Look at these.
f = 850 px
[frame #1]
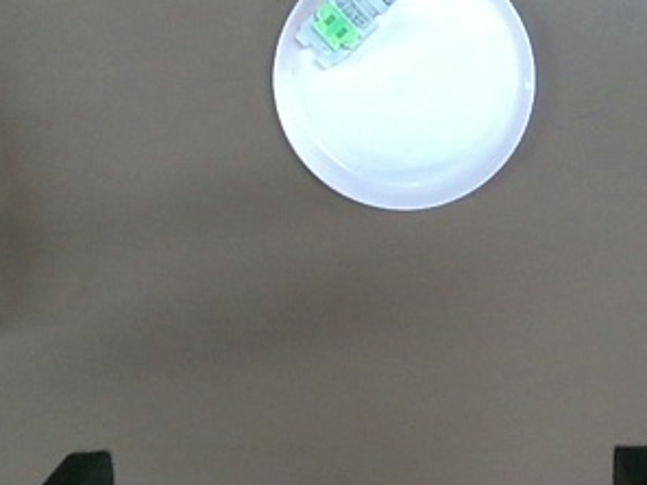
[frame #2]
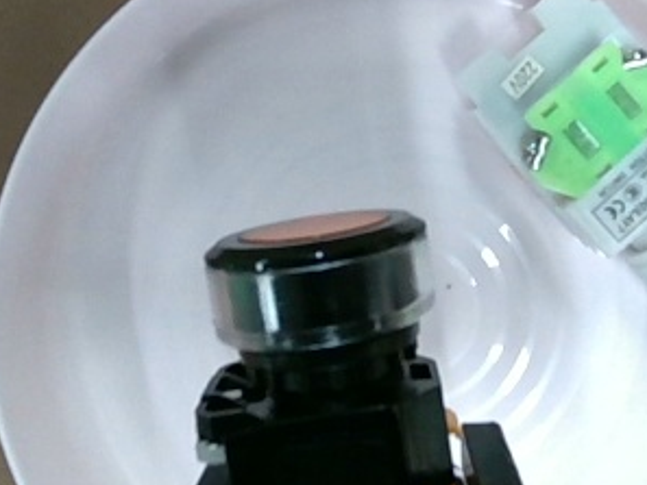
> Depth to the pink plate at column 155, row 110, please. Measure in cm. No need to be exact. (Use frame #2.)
19
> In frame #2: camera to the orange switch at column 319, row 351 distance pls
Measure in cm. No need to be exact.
12
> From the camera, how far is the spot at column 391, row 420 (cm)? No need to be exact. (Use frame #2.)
12
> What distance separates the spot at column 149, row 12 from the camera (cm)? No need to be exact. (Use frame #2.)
18
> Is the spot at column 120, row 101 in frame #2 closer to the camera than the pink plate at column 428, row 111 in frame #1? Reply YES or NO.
YES
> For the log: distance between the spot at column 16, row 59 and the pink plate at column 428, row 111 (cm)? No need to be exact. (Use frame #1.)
30
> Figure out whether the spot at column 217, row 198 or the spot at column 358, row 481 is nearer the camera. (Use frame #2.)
spot at column 358, row 481
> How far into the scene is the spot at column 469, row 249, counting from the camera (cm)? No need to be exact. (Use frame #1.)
62
